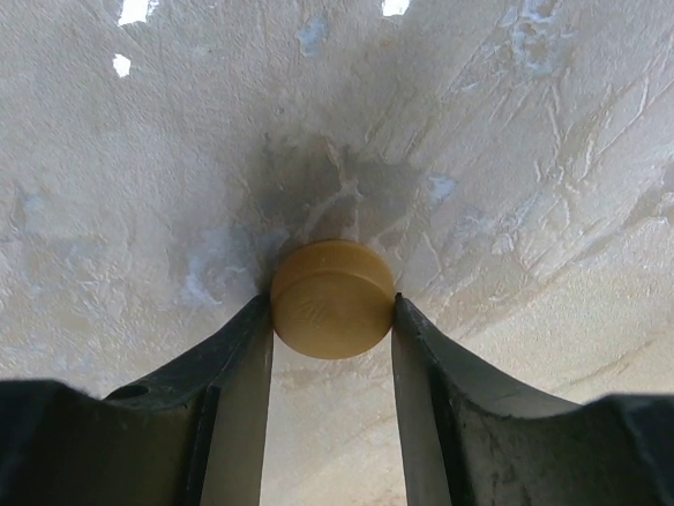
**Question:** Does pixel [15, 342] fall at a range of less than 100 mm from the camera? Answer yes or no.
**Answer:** No

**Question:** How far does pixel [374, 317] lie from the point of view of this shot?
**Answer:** 140 mm

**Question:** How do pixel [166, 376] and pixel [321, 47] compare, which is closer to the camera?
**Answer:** Pixel [166, 376]

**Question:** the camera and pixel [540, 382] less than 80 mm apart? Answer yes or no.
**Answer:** No

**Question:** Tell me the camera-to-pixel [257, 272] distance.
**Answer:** 143 mm

